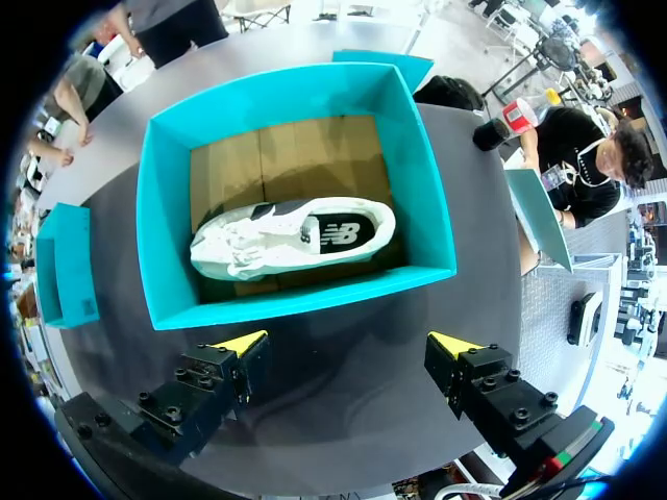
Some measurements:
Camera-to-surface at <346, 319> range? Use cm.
35.1 cm.
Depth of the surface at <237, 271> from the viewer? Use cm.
24.0 cm.
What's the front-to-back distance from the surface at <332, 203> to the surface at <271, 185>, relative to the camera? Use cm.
7.9 cm.
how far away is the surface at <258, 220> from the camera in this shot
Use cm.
24.8 cm.
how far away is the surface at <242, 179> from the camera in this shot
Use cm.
32.1 cm.
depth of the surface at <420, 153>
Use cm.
24.1 cm.
